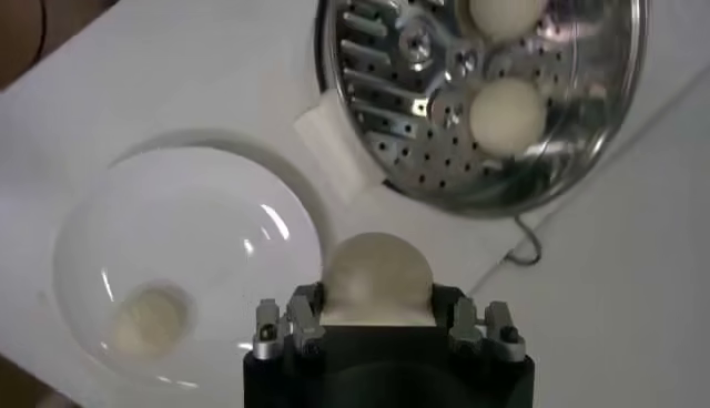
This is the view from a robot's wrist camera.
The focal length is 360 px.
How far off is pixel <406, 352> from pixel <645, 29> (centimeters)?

37 centimeters

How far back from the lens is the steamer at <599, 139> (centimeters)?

33 centimeters.

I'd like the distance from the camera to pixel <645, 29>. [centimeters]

33 centimeters.

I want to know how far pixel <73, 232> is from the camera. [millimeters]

I'd say 423 millimeters.

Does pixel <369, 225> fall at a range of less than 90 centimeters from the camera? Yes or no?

yes

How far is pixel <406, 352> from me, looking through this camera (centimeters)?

I'd estimate 15 centimeters.

